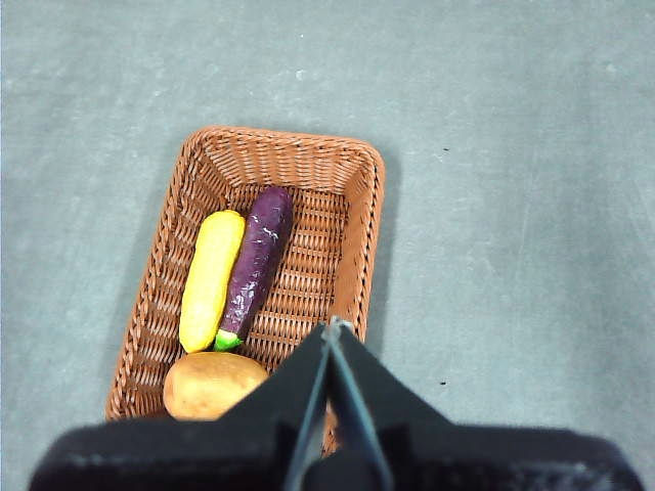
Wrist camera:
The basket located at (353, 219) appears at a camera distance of 44 centimeters.
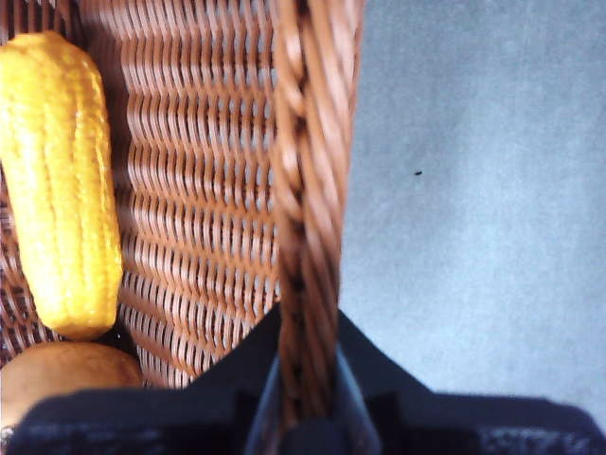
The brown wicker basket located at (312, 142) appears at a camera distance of 9 centimeters.
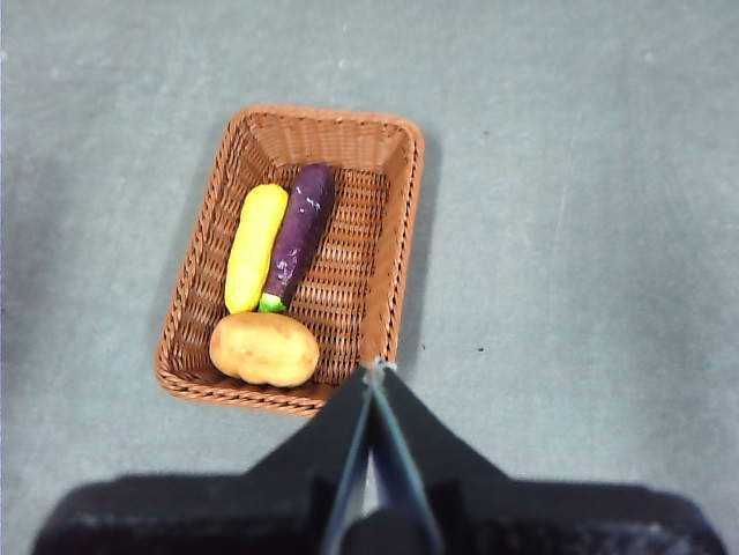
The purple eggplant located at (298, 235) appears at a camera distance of 48 centimeters.
